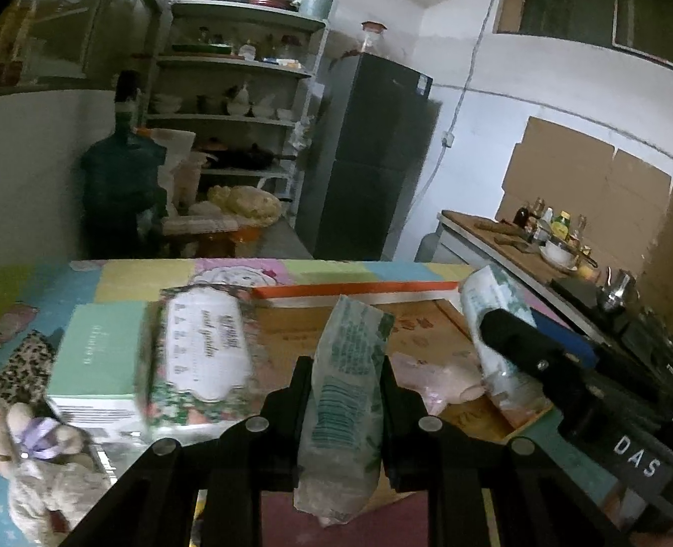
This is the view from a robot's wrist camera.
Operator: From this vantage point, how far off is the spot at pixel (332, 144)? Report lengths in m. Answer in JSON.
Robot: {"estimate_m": 1.83}
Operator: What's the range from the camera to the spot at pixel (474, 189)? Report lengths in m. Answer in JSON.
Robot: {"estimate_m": 1.75}
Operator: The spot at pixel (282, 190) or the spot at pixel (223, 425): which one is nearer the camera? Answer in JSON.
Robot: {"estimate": "spot at pixel (223, 425)"}
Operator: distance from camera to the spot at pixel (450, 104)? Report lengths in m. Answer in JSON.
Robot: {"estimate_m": 1.83}
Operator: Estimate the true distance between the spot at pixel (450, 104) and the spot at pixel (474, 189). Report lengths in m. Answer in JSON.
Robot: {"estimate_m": 0.68}
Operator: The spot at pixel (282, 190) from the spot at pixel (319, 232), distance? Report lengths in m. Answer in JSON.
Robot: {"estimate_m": 0.38}
